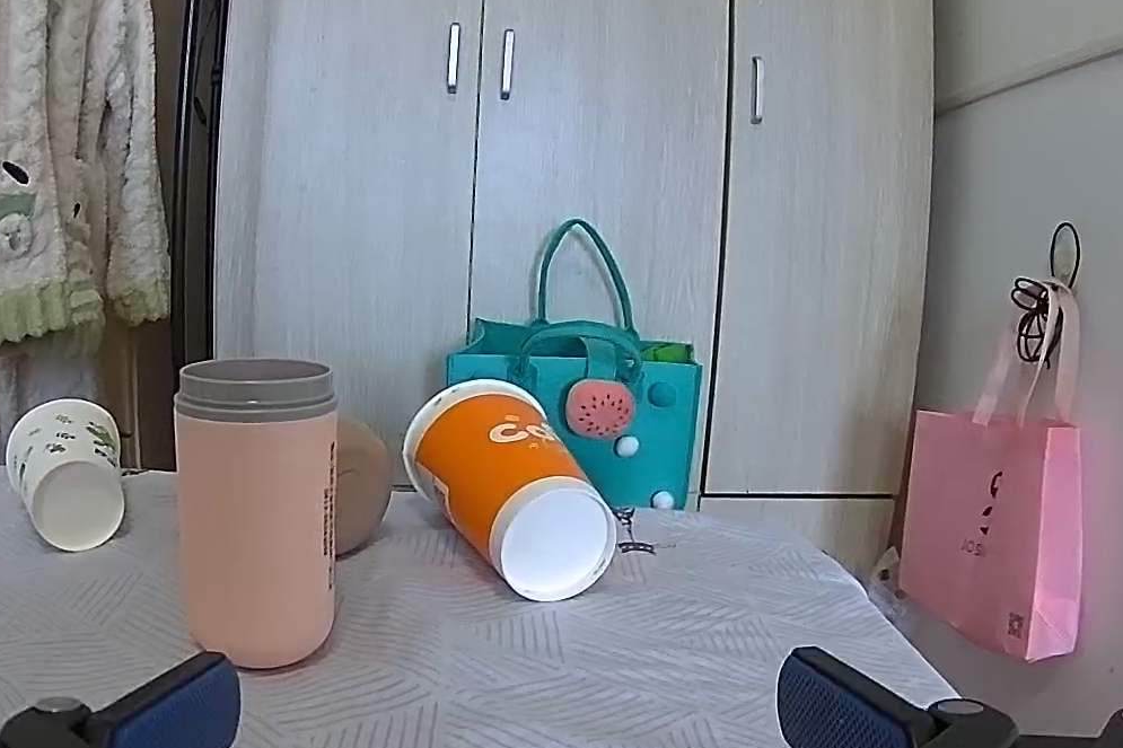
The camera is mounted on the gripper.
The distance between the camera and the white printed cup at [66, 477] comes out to 389 mm.
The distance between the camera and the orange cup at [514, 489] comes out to 388 mm.
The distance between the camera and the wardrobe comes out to 1031 mm.
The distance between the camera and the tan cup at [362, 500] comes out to 422 mm.
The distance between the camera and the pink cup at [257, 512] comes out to 286 mm.
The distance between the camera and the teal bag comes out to 937 mm.
